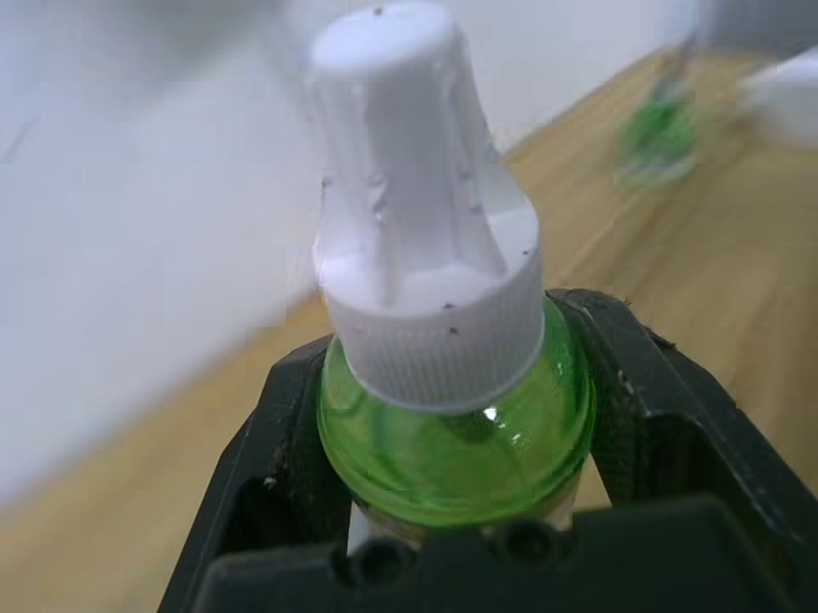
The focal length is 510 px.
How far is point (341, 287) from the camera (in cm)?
6.2
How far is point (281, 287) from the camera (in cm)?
23.6
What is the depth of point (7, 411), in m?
0.171
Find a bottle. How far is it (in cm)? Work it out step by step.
Position in the image: (458, 401)
Edge pixels: (321, 285), (541, 253)
Span in the image = √((541 − 321)² + (285 − 253)²) = 222 px
True span ≈ 2.8 cm
Depth = focal length × true span / span in the image = 510 × 2.8 / 222 = 6.4 cm
